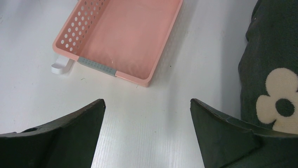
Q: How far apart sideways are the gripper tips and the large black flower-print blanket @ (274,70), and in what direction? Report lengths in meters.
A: About 0.17 meters right.
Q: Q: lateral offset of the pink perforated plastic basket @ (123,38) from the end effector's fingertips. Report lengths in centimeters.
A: Looks like 6 centimeters left.
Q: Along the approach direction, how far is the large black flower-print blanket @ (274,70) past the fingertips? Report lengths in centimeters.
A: Estimated 6 centimeters.
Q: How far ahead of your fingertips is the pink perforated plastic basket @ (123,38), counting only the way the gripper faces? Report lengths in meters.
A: I'd say 0.25 meters.
